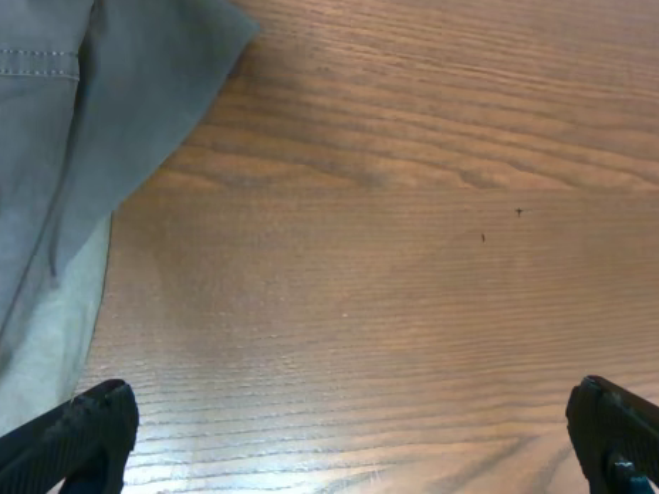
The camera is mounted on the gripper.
the dark garment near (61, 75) position wrt fingertips ... 119 millimetres left, 50 millimetres up and 126 millimetres forward
